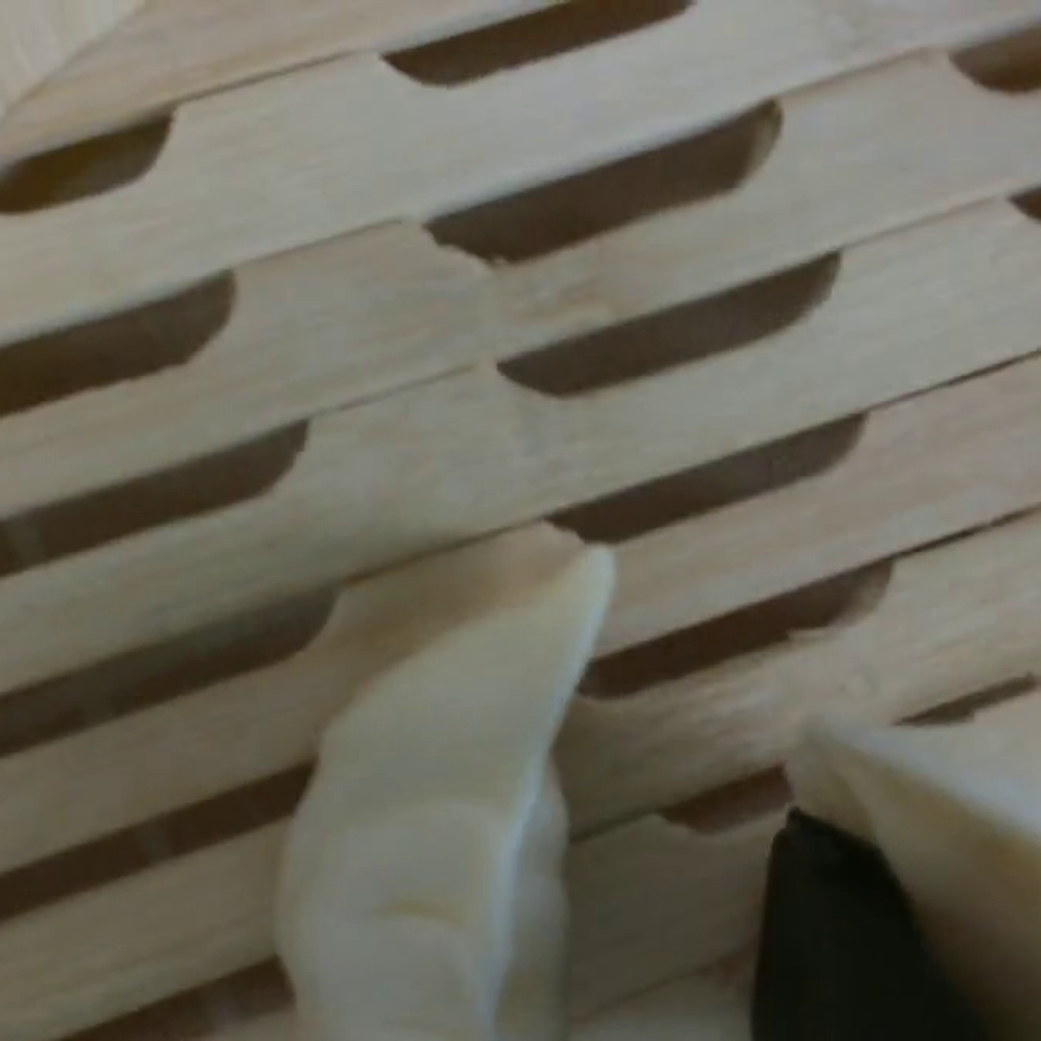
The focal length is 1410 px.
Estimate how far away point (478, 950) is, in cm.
10.5
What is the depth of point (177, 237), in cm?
12.3
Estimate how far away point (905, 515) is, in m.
0.127
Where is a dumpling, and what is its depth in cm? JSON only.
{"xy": [422, 872], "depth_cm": 10.8}
